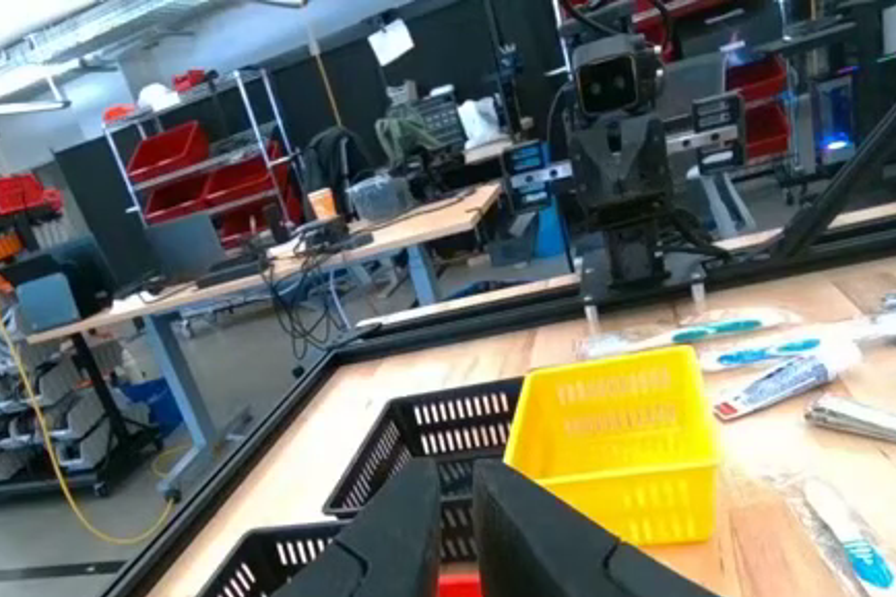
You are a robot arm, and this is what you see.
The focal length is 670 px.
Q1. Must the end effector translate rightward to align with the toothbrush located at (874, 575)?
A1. Yes

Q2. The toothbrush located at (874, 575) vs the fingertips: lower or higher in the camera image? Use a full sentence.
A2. The toothbrush located at (874, 575) is lower in the camera image.

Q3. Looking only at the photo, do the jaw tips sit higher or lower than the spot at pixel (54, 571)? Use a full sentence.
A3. The jaw tips are higher in the photo.

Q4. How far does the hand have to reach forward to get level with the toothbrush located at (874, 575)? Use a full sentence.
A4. The remaining forward travel before the fingers are even with the toothbrush located at (874, 575) is 0.152 metres.

